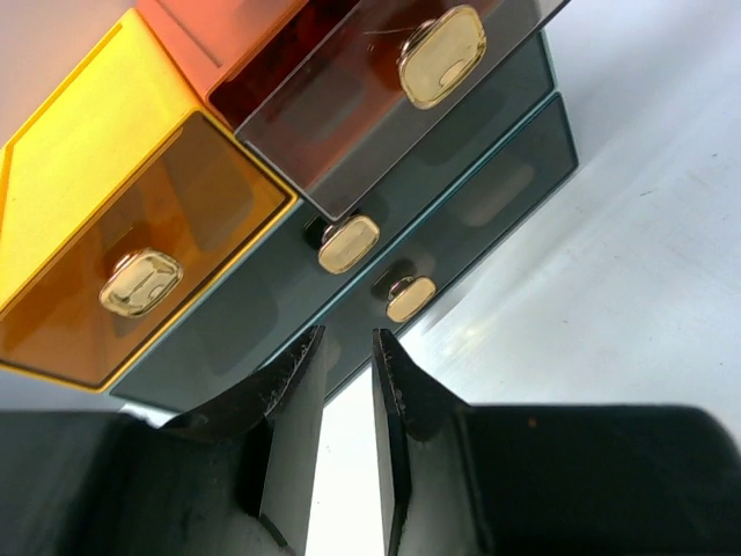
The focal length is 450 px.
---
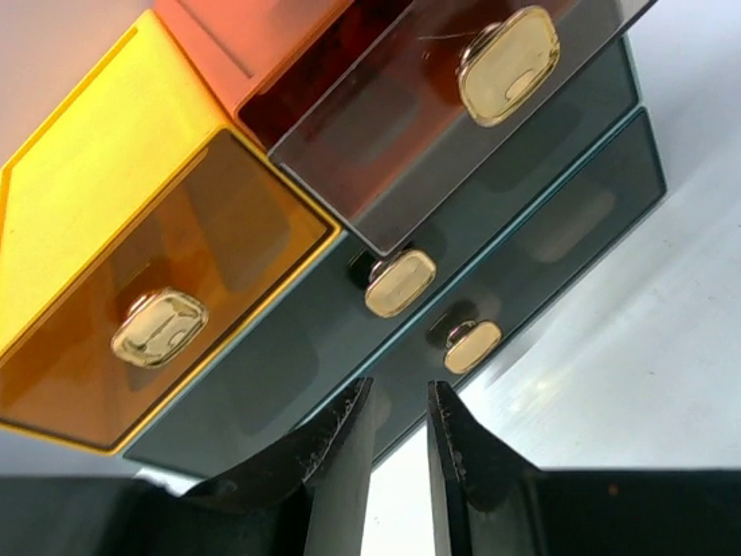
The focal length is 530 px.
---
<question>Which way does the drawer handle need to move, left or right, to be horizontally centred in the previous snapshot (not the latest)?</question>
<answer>Right</answer>
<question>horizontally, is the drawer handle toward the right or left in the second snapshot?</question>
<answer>Left</answer>
